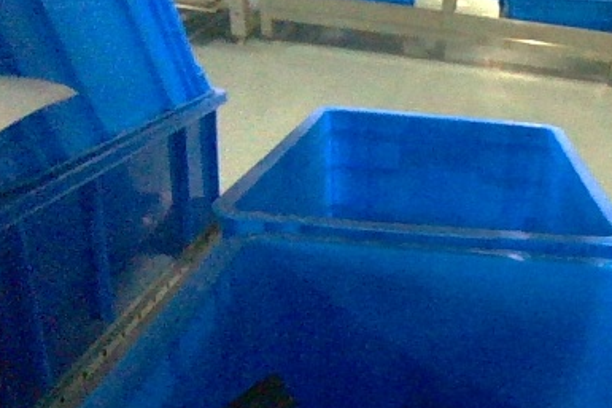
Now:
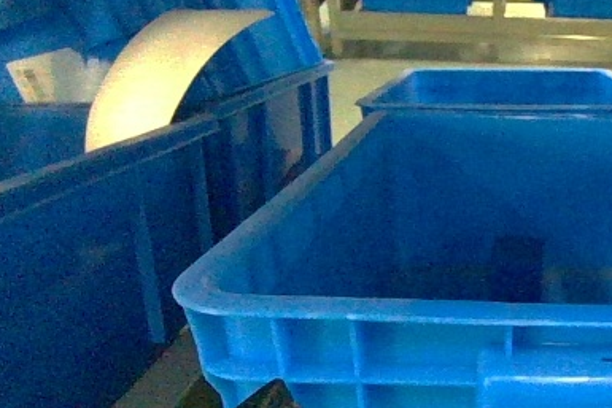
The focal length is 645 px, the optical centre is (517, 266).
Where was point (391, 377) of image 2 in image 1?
out of view
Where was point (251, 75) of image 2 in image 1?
[74, 143]
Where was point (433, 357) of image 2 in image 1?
out of view
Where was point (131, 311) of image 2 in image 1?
out of view
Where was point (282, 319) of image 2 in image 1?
out of view
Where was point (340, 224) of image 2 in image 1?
out of view
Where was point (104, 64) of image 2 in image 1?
out of view
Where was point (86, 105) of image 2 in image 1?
out of view
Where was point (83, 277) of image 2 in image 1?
out of view
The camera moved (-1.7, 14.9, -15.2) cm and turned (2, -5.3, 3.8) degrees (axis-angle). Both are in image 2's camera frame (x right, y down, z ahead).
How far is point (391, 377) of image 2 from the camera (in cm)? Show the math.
Match in image 1: out of view, so can't triangulate
Depth ≈ 21.8 cm
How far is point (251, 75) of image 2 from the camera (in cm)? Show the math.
Match in image 1: (74, 143)
Lens distortion: small
With the camera's turn undone = (74, 143) rotated by (-2, 5.3, -3.8) degrees = (153, 198)
Shift in y = 198 - 75 = 123 px
Pixels from centre = 198 - 266 = -68 px
Depth = (focal length * move down - pixels from centre * move ahead) / shift = (645 * 14.9 - (-68) * (-15.2)) / 123 = (9610.5 - 1033.6) / 123 = 8576.9 / 123 = 69.7 cm
